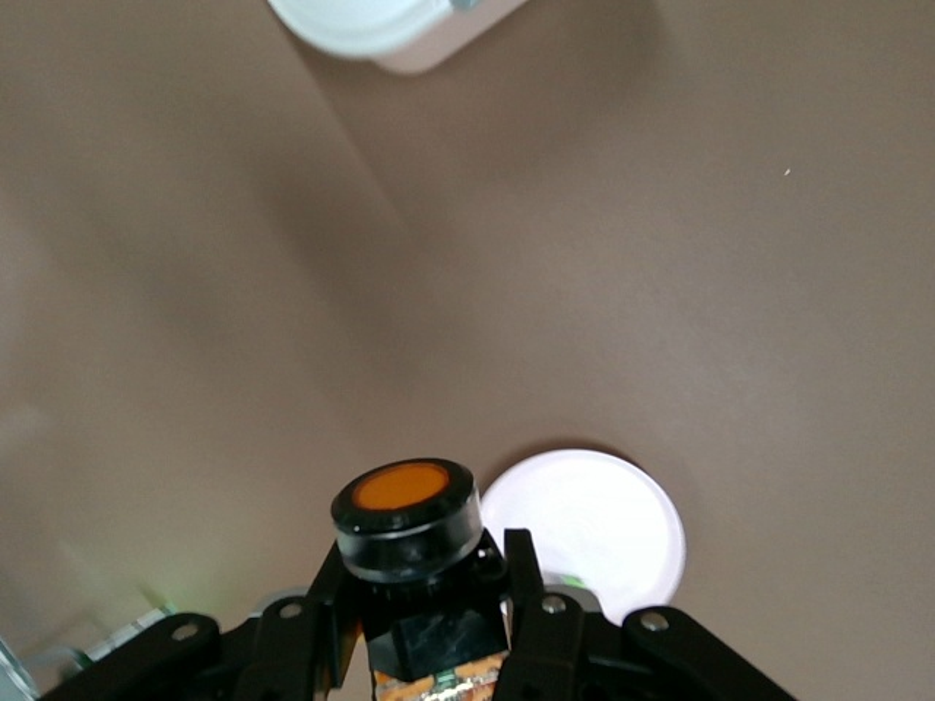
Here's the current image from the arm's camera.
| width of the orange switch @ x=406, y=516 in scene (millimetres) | 32 |
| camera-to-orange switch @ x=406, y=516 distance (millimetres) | 122 |
